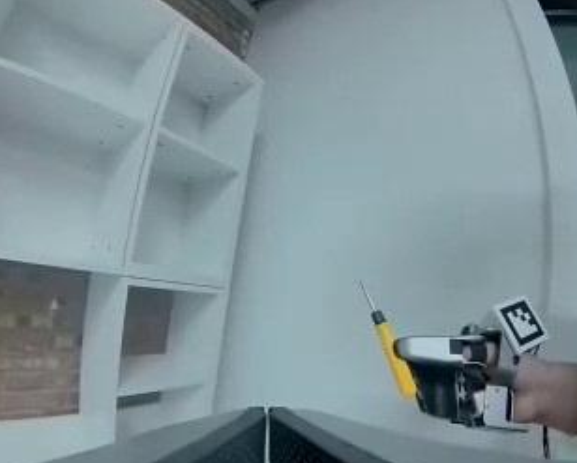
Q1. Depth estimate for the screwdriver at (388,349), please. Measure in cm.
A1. 32.4 cm

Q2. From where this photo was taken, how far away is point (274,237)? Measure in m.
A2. 0.937 m

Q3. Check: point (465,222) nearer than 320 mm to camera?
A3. no

